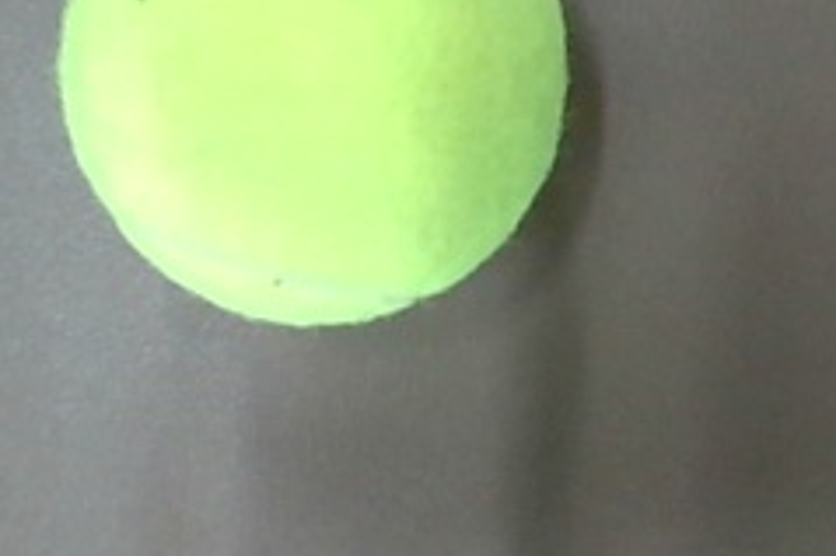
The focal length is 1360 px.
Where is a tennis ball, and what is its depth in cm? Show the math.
Pixel: (313, 26)
Opposite edges: (61, 66), (564, 66)
Apparent span = 564 - 61 = 503 px
Actual span ≈ 5.9 cm
Depth = focal length * actual span / apparent span = 1360 * 5.9 / 503 = 16.0 cm
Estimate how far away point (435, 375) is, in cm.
20.9
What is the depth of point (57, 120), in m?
0.20
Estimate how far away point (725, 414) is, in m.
0.21
